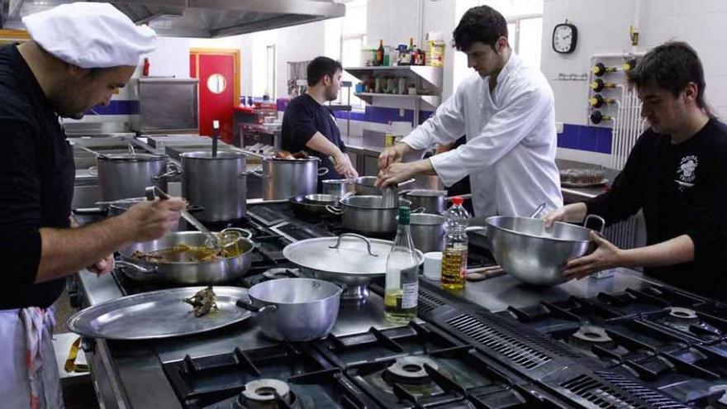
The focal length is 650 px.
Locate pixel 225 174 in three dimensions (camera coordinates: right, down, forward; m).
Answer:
(-0.51, -0.11, 2.44)

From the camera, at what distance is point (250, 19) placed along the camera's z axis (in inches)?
150

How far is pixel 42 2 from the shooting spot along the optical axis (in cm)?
374

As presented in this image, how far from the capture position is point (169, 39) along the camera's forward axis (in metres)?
7.68

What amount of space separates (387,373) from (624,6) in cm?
406

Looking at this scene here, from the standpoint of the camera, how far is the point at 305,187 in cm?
302

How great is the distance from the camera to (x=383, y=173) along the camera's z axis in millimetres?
2330

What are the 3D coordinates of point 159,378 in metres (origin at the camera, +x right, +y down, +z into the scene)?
(-0.39, 0.33, 1.25)

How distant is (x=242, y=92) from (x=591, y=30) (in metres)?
7.99

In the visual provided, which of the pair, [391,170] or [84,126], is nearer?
[391,170]

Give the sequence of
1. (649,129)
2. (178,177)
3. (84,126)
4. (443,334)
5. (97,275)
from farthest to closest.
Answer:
(84,126) > (178,177) > (649,129) > (97,275) > (443,334)

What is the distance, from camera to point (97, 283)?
6.02 ft

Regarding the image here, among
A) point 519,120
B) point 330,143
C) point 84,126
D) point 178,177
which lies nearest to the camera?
point 519,120

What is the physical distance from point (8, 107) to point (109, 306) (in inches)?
20.4

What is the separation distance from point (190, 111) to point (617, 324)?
6.60 metres

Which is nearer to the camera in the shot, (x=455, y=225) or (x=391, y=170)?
(x=455, y=225)

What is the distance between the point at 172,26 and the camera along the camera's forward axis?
439cm

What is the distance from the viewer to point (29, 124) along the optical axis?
1.31m

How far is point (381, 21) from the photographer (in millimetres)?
7441

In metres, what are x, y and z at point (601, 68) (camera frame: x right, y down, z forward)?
(1.66, -0.95, 4.58)

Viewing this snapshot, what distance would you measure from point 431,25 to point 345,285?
5.36 m

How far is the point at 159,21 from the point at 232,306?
2896mm
